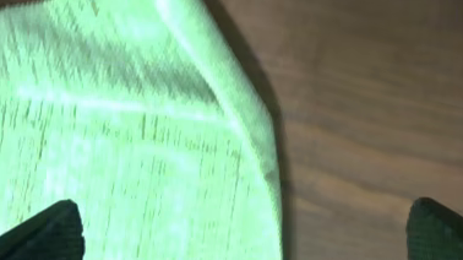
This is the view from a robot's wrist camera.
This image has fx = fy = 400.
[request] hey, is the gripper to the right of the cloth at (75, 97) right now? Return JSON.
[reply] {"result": true}
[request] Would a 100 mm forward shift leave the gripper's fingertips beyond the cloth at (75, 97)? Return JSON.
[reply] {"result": false}
